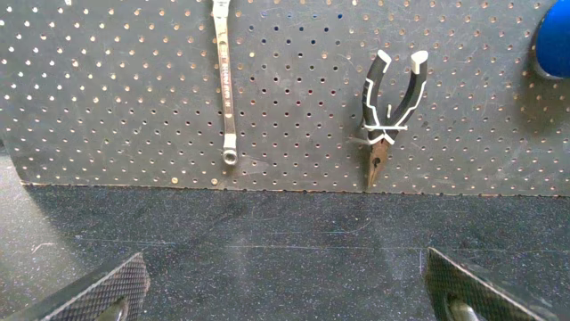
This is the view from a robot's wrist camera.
depth reading for the surface at 94,234: 12.1 in.
foreground pick, the surface at 528,270 vs the surface at 61,209: The surface at 528,270.
distance from the surface at 517,100 to the surface at 240,198: 13.5 in.
viewer distance to the surface at 523,56: 11.9 in.
the surface at 523,56 distance from the surface at 276,305: 14.0 in.
